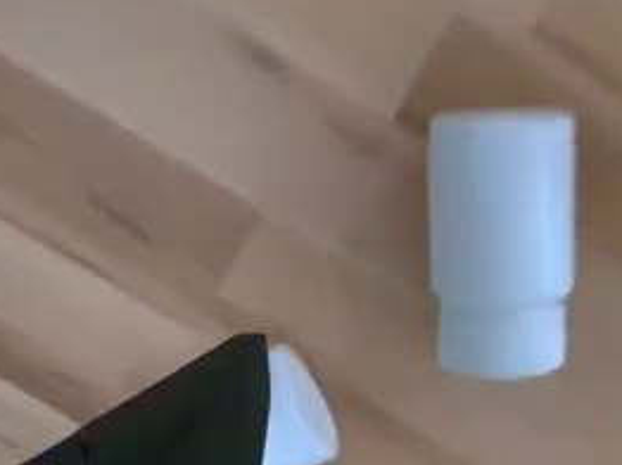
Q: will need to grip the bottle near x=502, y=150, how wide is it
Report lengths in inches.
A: Probably around 1.5 inches.
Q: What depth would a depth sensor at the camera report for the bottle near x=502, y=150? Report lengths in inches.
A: Close to 7.8 inches.
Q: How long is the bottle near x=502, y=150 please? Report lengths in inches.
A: Around 2.8 inches, longest side.
